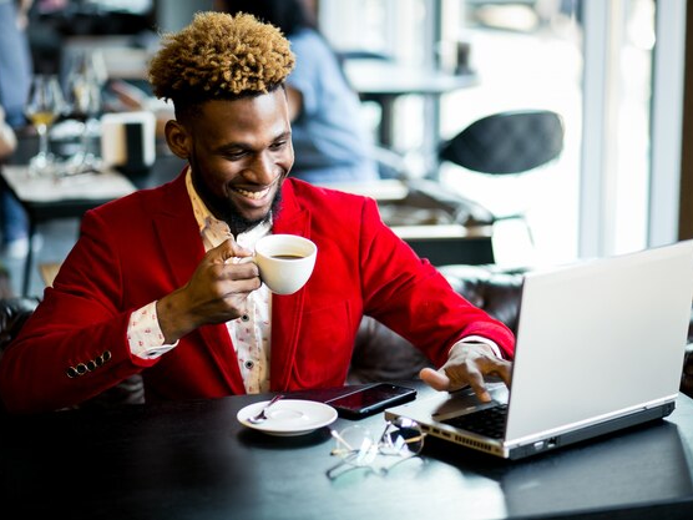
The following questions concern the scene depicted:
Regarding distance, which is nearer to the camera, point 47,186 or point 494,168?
point 47,186

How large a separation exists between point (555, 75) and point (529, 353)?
24.7 feet

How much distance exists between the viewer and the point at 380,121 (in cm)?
765

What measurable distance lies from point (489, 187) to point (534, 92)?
1648 millimetres

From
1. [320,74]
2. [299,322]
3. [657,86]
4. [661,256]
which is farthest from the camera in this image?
[320,74]

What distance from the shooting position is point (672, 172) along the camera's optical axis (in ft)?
12.8

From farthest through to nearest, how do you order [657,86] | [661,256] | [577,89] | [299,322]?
[577,89] > [657,86] > [299,322] > [661,256]

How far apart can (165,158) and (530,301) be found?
124 inches

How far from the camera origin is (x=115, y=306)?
213 cm

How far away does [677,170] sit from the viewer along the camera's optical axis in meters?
3.87

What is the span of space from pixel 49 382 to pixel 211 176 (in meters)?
0.45

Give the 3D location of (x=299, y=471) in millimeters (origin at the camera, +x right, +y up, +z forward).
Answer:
(-65, -296, 1649)

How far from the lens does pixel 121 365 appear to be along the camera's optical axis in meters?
1.91

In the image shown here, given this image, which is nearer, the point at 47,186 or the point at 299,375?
the point at 299,375

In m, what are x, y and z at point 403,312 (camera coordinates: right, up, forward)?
(0.11, -0.10, 2.27)

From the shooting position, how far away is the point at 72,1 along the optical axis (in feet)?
42.3

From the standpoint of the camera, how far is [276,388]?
2.18m

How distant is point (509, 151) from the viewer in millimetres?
4956

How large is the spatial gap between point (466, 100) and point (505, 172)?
13.7ft

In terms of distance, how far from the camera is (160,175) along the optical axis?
4158 millimetres

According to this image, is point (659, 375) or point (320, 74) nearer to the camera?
point (659, 375)

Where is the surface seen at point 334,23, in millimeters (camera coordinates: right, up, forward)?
(-98, 1968, 9807)

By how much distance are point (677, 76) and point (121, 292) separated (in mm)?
2379
